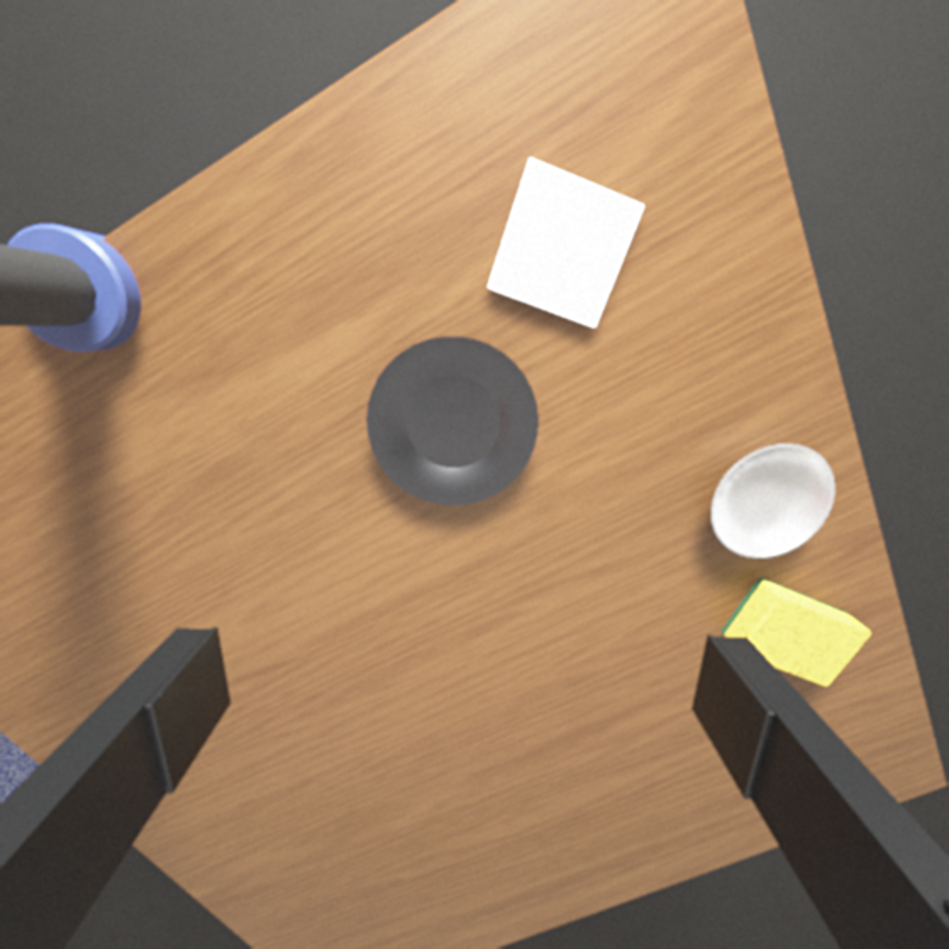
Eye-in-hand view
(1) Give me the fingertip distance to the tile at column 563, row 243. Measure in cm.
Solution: 34.1 cm.
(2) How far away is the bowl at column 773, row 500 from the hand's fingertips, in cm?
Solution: It's 43.3 cm.
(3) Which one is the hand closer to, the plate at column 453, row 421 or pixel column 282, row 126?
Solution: The answer is the plate at column 453, row 421.
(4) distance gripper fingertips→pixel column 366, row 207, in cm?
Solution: Around 35.6 cm to pixel column 366, row 207.
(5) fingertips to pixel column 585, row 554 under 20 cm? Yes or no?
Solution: No.
